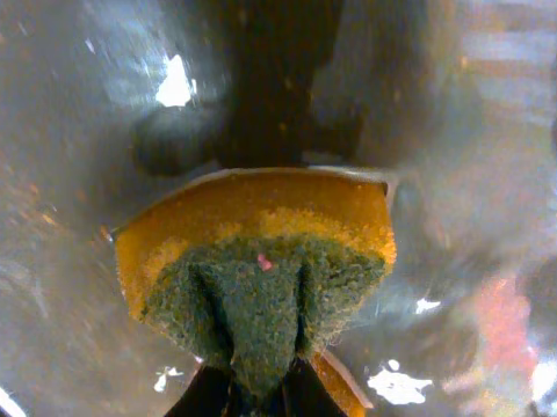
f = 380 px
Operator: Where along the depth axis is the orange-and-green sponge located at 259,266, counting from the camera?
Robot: Approx. 0.068 metres
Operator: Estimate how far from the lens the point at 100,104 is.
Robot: Approx. 0.070 metres
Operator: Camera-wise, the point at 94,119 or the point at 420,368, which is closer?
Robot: The point at 94,119
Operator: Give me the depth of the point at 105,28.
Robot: Approx. 0.064 metres
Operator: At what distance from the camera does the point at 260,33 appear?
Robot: Approx. 0.065 metres
